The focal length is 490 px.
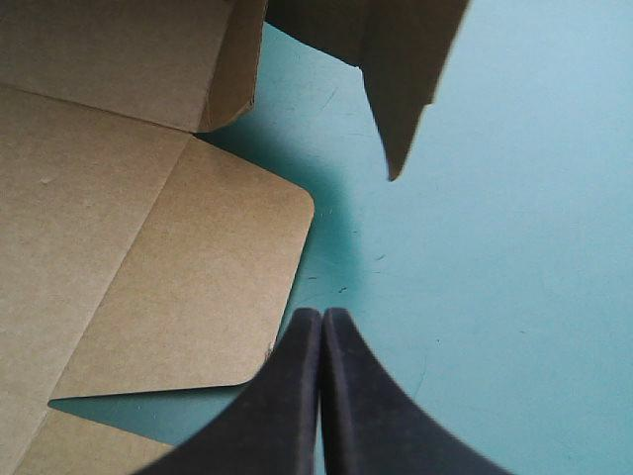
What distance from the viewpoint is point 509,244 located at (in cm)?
30.4

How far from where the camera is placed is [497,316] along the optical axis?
10.86 inches

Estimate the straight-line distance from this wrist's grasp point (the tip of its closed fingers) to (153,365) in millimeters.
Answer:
153

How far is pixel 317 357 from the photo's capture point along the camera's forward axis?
0.315 feet

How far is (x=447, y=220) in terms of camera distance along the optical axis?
12.22 inches

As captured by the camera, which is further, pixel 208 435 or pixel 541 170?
pixel 541 170

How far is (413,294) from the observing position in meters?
0.279

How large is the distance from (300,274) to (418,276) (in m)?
0.069

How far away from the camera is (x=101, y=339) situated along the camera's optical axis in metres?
0.250

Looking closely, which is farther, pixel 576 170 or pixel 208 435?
pixel 576 170

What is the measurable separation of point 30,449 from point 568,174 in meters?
0.349

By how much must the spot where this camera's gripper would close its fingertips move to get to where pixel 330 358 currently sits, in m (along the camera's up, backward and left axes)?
(0.005, 0.029, -0.002)

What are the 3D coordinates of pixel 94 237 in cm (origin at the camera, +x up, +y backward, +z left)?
(-1.3, -28.0, 12.6)

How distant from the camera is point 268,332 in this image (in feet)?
0.848

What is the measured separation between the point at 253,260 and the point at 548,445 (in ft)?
0.580

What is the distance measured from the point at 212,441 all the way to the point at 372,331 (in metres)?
0.207

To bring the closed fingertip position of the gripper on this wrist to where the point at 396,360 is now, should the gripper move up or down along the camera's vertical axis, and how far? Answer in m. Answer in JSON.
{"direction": "down", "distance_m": 0.045}

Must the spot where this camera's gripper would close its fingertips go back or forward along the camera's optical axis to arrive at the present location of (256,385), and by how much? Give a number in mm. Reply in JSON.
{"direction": "back", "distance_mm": 39}

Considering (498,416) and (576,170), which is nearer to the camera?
(498,416)

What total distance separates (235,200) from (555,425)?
0.212 m

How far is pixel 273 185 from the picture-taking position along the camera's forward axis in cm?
31.3

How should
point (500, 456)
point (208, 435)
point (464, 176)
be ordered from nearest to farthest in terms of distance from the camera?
point (208, 435)
point (500, 456)
point (464, 176)

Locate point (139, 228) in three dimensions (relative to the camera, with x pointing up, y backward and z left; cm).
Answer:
(-0.8, -28.6, 10.2)

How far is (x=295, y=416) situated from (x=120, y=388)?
195mm

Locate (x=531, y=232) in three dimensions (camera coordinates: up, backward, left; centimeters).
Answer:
(-1.1, -31.0, -13.6)

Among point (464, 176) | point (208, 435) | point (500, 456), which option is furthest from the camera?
point (464, 176)

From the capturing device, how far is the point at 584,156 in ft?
1.140
